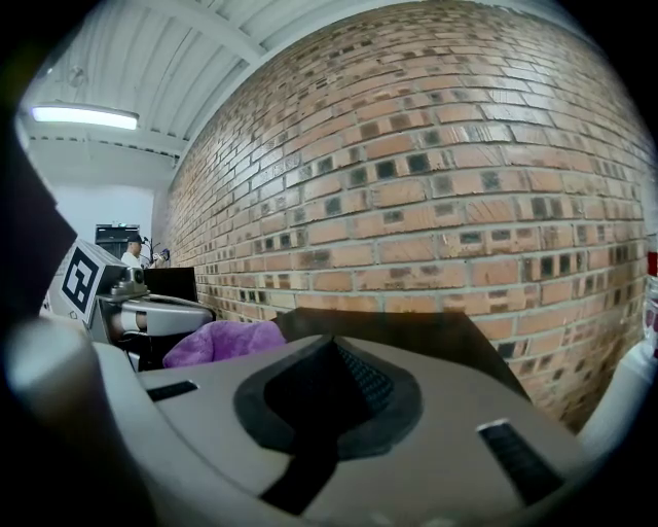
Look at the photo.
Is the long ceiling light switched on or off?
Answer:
On
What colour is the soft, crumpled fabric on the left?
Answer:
Purple
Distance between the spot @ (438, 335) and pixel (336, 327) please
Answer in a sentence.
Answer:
My estimate is 7.0 inches.
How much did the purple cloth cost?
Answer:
Can't tell from the photo
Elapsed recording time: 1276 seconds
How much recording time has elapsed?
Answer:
1276 seconds
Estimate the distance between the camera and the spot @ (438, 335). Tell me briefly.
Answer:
Around 7.9 inches.
